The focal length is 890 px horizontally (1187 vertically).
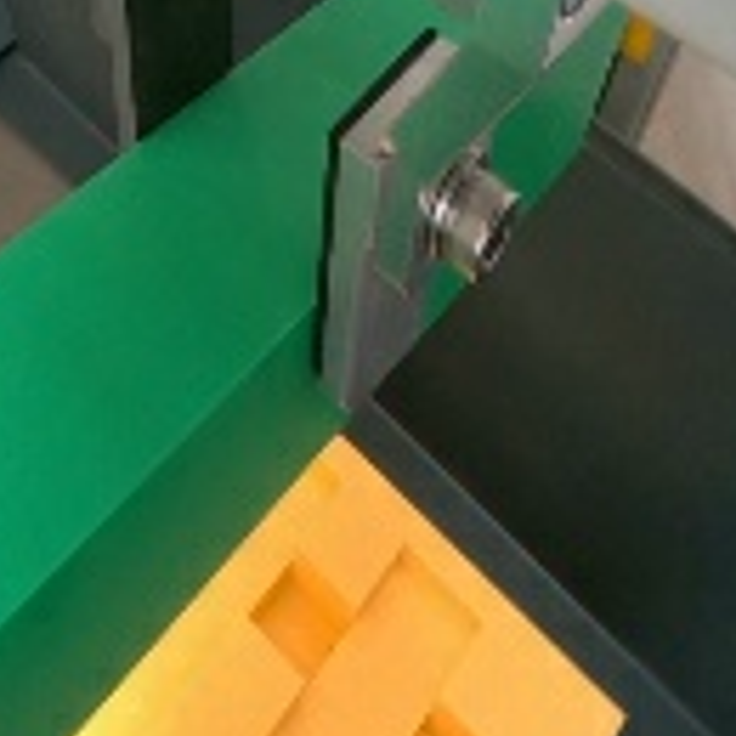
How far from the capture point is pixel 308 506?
38.7cm

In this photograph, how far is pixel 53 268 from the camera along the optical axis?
133mm

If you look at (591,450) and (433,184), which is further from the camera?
(591,450)

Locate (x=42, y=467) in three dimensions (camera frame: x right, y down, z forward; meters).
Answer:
(-0.044, 0.010, 0.114)

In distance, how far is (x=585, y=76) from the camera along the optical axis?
0.682 feet

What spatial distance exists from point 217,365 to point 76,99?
454 millimetres

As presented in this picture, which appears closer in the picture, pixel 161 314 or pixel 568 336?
pixel 161 314

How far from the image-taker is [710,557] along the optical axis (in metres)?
0.395

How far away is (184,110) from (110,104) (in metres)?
0.389

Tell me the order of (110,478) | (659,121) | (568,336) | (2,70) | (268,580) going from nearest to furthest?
(110,478)
(268,580)
(568,336)
(659,121)
(2,70)

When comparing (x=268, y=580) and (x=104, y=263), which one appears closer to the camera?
(x=104, y=263)

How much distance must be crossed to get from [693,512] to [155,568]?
311 millimetres

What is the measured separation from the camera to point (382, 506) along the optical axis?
0.385 metres

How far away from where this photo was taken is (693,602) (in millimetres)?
409

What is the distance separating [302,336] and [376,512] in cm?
24.7

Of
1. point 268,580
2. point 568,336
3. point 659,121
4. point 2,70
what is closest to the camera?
point 268,580

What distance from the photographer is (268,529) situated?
0.378 m

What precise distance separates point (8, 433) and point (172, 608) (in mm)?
38

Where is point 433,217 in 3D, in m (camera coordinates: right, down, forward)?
(0.008, -0.015, 0.126)

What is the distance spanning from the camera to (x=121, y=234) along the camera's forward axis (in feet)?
0.458

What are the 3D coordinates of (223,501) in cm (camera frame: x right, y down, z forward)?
(-2.3, 1.6, 14.0)

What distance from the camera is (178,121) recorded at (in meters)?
0.156

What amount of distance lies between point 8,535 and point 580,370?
0.321 m
